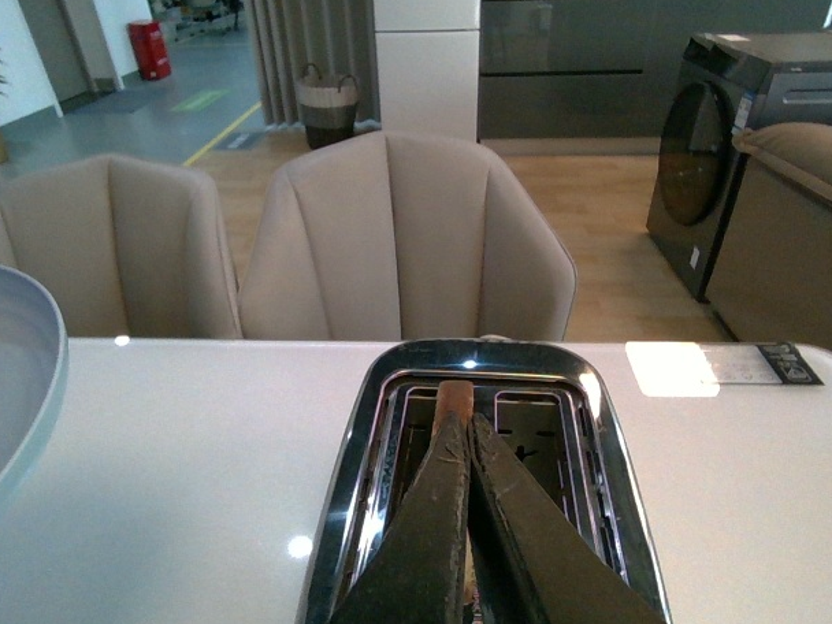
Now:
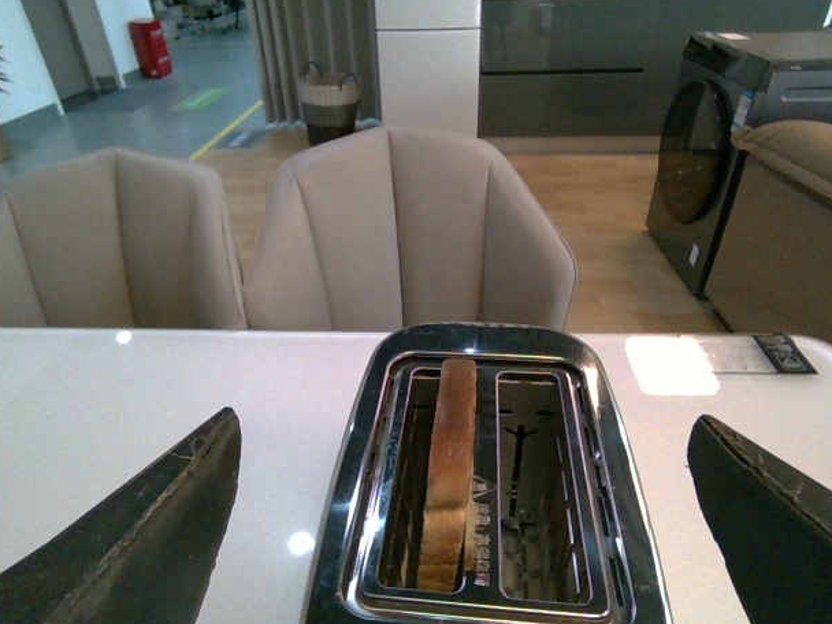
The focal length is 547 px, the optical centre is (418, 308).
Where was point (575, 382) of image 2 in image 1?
[576, 402]
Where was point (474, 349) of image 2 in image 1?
[472, 366]
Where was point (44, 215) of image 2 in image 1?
[37, 221]
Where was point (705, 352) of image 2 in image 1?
[709, 361]
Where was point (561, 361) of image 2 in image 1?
[562, 381]
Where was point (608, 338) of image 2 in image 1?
[609, 346]
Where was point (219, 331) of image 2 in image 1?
[214, 341]
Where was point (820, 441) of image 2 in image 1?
[826, 454]
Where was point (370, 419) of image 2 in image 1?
[363, 442]
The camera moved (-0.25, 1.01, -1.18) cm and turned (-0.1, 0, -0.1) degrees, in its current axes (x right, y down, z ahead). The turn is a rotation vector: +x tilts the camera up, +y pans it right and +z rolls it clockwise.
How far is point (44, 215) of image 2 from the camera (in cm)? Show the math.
Same point in image 1: (37, 221)
Lens distortion: small
Corrected for the turn = (37, 221) rotated by (0.1, 0, 0.1) degrees = (37, 219)
Parallax in x = 37 - 44 = -7 px, too small to triangulate
Depth by eye ~ 82.7 cm
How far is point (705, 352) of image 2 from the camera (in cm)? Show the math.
Same point in image 1: (709, 361)
Lens distortion: small
Corrected for the turn = (709, 361) rotated by (0.1, 0, 0.1) degrees = (709, 361)
Parallax in y = 361 - 352 = 9 px, too small to triangulate
Depth by eye ~ 66.6 cm
